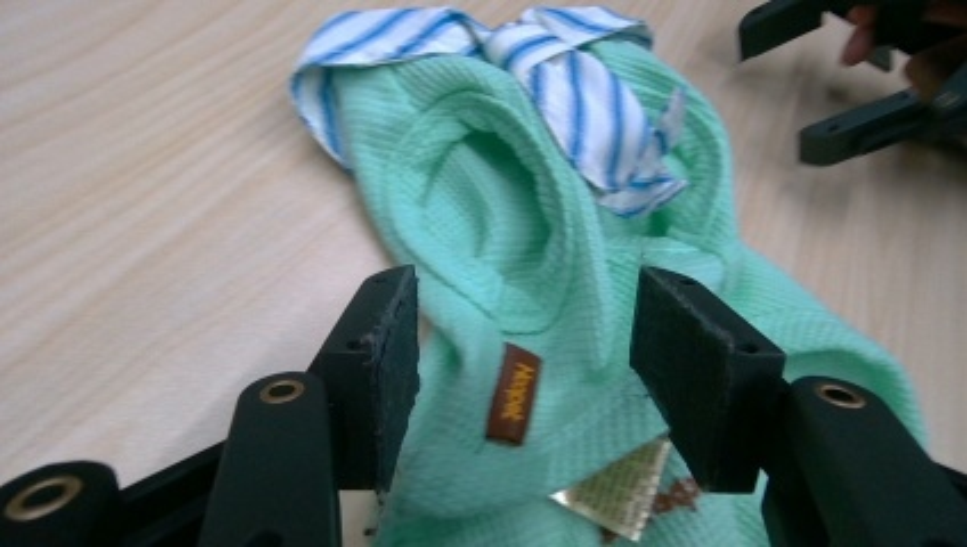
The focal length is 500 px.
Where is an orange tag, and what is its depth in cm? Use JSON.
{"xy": [512, 404], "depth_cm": 13.1}
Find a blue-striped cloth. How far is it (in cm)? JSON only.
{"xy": [616, 142], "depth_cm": 15.6}
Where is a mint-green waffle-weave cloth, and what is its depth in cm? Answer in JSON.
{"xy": [527, 258], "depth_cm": 15.6}
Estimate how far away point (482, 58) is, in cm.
16.9
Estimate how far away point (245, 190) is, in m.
0.158
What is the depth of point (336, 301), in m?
0.147
